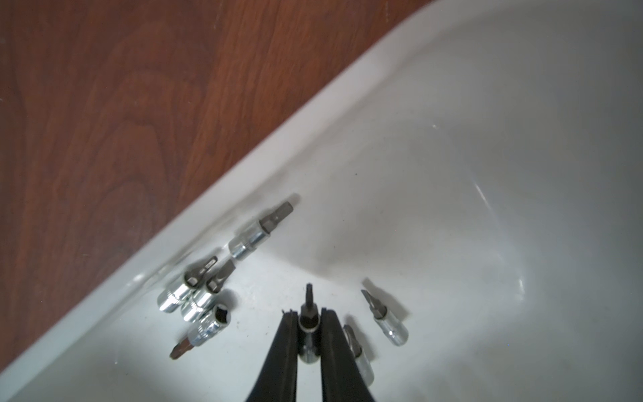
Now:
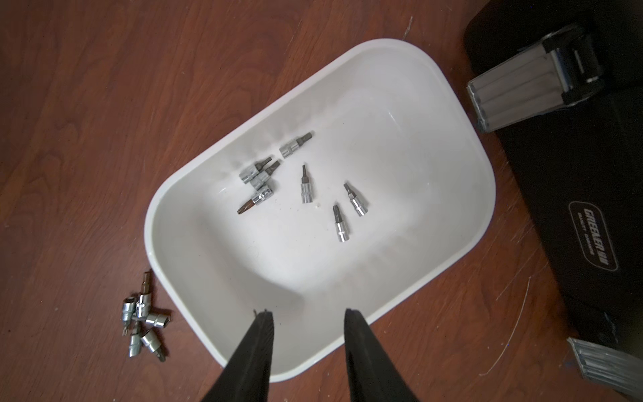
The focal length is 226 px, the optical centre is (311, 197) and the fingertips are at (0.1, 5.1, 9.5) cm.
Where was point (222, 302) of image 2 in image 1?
out of view
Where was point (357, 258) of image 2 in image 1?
[385, 391]
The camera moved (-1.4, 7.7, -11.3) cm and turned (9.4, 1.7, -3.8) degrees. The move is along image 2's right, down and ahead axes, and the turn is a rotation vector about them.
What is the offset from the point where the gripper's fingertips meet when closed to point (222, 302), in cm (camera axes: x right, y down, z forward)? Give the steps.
In image 1: out of view, so can't triangulate
Estimated depth ≈ 19.5 cm
Right of the camera ≈ -7.6 cm
Down from the camera ≈ 8.4 cm
Offset = (right, down, depth) − fingertips = (-7.6, 8.4, 19.5) − (0.1, 5.1, 9.5) = (-7.7, 3.3, 10.0) cm
Between the fingers? no
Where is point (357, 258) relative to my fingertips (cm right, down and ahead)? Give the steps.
In image 1: (385, 391)
Lens distortion: small
Without the rotation = (385, 391) rotated by (-9.4, -1.7, 3.8) degrees = (374, 470)
Shift in y = 470 − 258 = 212 px
Pixels from centre = 470 − 197 = 273 px
Depth = (focal length × move down − pixels from centre × move ahead) ÷ shift = (226 × 7.7 − 273 × (-11.3)) ÷ 212 = (1740.2 − (-3084.9)) ÷ 212 = 4825.1 ÷ 212 = 22.8 cm
Right of the camera ≈ 4.7 cm
Down from the camera ≈ 5.7 cm
Offset = (right, down, depth) − fingertips = (4.7, 5.7, 22.8) − (0.1, 5.1, 9.5) = (4.6, 0.6, 13.3) cm
Between the fingers? no
